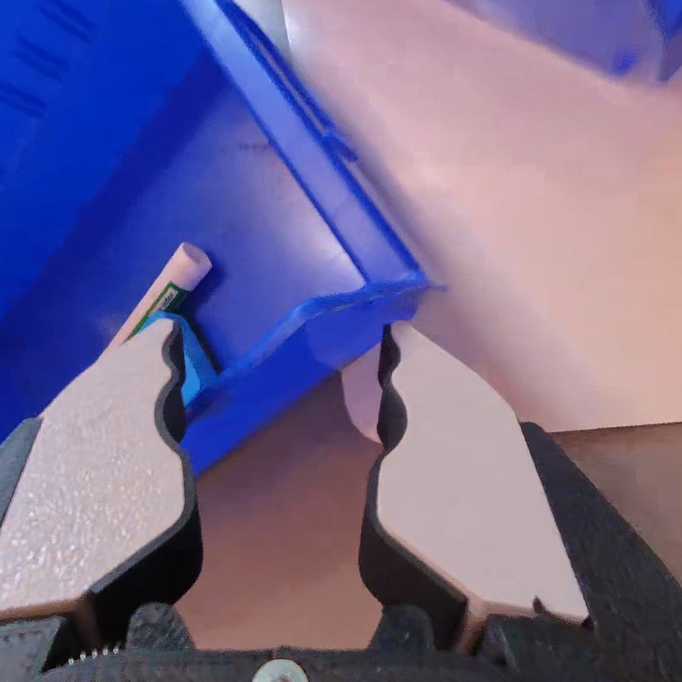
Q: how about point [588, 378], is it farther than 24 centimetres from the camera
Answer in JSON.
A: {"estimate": false}
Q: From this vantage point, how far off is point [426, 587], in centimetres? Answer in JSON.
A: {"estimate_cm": 6.7}
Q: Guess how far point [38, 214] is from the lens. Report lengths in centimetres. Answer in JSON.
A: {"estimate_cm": 27.7}
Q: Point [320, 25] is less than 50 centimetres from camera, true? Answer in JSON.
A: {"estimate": true}
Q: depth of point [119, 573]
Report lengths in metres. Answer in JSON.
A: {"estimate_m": 0.060}
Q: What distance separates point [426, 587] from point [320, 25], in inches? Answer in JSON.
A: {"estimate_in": 9.4}
